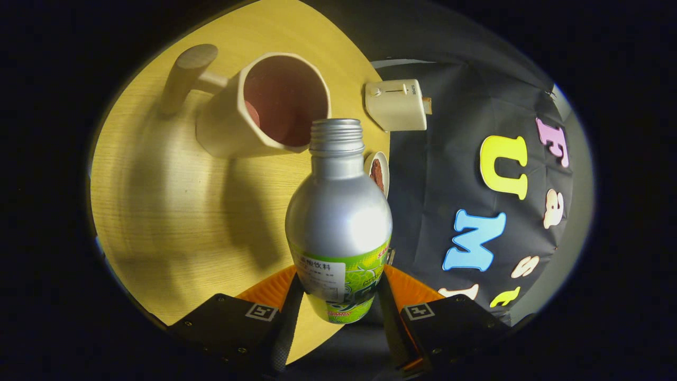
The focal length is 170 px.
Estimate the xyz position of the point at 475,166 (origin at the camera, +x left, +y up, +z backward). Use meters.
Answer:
(-0.579, 0.156, -0.583)

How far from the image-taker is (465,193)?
2.008 feet

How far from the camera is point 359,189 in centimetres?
8.4

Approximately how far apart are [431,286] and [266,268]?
0.79m

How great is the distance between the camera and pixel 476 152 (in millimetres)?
573

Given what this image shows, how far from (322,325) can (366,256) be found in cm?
55.1

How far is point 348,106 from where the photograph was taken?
1.342 feet

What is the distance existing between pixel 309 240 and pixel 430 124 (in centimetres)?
82.8

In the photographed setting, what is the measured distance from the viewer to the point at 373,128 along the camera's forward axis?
0.54 meters

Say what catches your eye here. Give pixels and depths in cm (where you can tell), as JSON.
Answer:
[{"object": "bottle", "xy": [338, 217], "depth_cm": 7.8}, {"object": "cream toaster", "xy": [396, 105], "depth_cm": 41.5}, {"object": "wooden table", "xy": [174, 211]}, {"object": "small round coaster", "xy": [378, 172], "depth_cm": 58.8}, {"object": "cup", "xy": [264, 106]}]

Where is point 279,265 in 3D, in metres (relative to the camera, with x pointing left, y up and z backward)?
(0.114, -0.141, -0.275)

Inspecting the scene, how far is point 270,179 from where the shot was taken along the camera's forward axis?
0.25 metres

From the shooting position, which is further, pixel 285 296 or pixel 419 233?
pixel 419 233

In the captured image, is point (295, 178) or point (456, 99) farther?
point (456, 99)

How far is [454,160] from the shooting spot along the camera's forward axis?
627mm

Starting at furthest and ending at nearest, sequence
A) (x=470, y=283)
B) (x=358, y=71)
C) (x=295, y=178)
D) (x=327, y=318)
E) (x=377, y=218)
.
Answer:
(x=470, y=283) > (x=358, y=71) > (x=295, y=178) > (x=327, y=318) > (x=377, y=218)

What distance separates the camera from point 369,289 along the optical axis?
106mm

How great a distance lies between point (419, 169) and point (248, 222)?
0.70 m
